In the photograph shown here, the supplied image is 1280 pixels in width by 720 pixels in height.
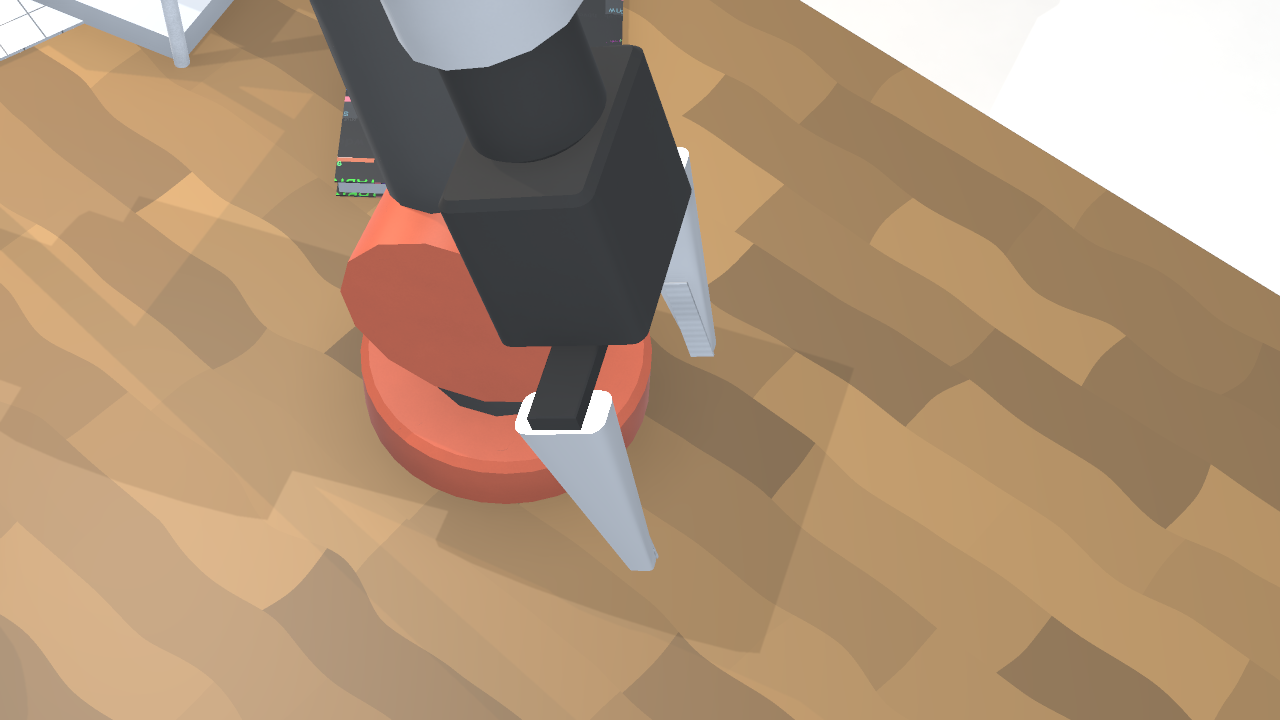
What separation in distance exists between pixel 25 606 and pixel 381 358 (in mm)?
197

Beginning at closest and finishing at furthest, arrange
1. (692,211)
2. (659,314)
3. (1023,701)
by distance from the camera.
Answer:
1. (692,211)
2. (1023,701)
3. (659,314)

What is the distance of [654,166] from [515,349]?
0.953 feet

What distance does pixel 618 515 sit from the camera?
2.021 feet

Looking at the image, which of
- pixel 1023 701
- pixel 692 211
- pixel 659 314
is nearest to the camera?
pixel 692 211

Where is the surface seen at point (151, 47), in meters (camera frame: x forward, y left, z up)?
(1.125, 0.267, 0.171)

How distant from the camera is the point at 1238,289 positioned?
3.481 ft

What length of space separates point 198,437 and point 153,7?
0.892 ft

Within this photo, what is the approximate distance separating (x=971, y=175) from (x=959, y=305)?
87 millimetres

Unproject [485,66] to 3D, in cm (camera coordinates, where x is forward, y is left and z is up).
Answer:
(52.9, 4.0, 7.5)

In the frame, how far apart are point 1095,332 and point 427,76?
0.416 meters

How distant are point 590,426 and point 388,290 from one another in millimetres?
308

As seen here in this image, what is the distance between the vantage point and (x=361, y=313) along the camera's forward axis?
2.925 feet

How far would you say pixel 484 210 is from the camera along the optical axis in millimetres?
559

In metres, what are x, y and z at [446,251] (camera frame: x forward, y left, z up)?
(0.834, 0.078, 0.044)

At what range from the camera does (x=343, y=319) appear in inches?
40.51

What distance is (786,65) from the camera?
44.82 inches

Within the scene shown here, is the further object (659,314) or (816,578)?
(659,314)

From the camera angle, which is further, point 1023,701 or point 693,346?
point 1023,701

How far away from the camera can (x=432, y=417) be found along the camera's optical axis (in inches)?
37.64

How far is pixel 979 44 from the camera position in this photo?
2007 mm

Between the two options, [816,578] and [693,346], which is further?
[816,578]

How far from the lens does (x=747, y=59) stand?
3.740ft
